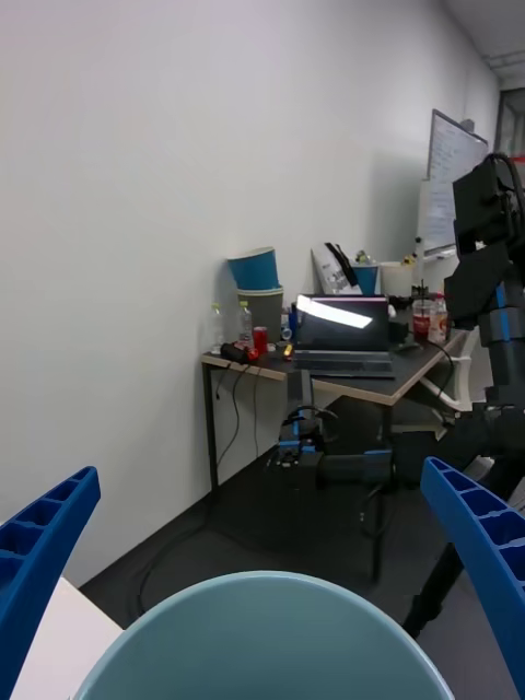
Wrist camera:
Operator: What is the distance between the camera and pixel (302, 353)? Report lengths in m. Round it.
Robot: 1.7 m
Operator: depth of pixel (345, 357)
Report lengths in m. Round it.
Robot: 1.6 m
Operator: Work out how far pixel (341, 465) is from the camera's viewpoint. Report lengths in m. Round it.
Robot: 0.4 m
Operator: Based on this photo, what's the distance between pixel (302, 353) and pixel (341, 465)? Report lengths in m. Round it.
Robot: 1.3 m
